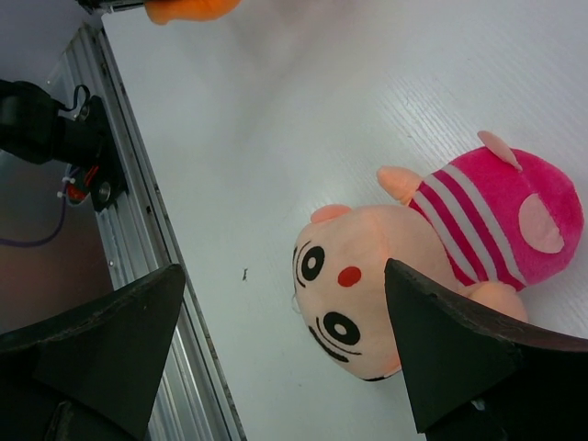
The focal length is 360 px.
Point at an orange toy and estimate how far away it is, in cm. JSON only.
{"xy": [182, 13], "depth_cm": 28.7}
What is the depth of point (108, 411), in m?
0.09
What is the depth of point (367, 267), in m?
0.20
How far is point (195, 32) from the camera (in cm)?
47.2
